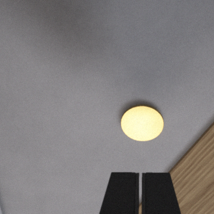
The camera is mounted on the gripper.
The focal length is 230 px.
| EE-frame delta to the coin at (142,122) | 1 mm right, 6 mm up and 34 mm forward |
